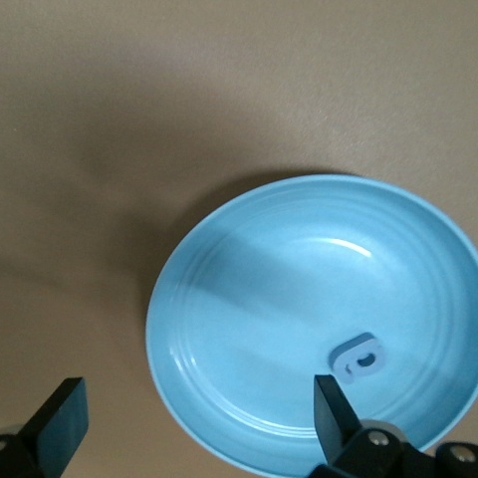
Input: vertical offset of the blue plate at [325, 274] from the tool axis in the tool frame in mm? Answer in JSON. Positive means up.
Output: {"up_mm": 32}
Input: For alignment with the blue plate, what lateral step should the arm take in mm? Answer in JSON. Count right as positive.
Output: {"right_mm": 69}
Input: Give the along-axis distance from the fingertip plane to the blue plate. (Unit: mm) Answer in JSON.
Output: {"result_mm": 66}
